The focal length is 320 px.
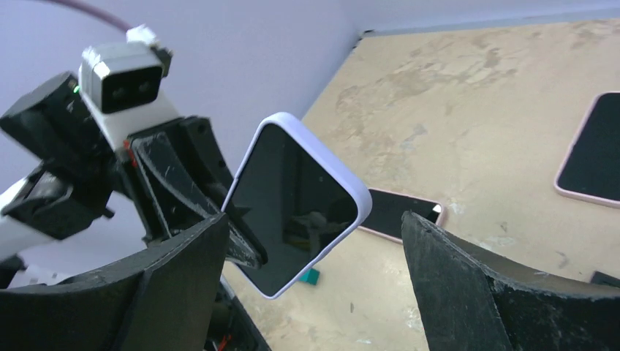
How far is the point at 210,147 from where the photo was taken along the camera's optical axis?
0.253 meters

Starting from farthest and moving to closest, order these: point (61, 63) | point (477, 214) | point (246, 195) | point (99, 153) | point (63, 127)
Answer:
point (61, 63), point (477, 214), point (99, 153), point (63, 127), point (246, 195)

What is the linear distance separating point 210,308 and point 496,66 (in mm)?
592

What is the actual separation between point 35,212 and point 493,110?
23.56 inches

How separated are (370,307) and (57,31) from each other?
28.35 inches

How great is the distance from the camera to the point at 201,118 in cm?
25.1

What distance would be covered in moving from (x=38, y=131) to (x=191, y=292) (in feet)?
0.781

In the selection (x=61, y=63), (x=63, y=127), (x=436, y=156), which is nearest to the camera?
(x=63, y=127)

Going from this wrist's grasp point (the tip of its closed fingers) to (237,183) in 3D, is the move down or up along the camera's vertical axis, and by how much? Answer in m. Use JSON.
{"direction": "up", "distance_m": 0.024}

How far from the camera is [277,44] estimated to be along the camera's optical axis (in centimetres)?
80.4

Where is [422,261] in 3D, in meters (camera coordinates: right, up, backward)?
(0.040, -0.030, -0.118)

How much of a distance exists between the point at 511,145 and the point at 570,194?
0.108 meters

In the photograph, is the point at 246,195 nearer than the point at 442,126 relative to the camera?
Yes

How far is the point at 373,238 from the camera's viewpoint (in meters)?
0.510

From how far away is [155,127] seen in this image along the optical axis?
24.0 centimetres

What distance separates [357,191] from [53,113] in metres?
0.247

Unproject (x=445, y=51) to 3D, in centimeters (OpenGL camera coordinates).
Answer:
(26.1, 25.8, -63.4)

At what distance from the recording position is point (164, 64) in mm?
221

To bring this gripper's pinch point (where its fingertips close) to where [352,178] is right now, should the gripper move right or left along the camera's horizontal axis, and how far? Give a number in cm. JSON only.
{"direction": "right", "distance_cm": 2.0}

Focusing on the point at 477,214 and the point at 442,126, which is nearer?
the point at 477,214

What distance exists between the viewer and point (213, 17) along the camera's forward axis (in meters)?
0.705

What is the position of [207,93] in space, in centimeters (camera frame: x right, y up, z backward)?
(-25.6, 20.2, -74.5)

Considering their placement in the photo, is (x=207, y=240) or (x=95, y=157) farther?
(x=95, y=157)

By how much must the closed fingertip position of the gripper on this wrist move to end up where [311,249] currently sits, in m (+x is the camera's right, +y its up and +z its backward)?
(-0.001, -0.017, -0.046)

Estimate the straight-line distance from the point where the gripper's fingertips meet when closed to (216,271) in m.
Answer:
0.045

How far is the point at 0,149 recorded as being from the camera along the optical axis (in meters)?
0.591

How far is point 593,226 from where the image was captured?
1.124 feet
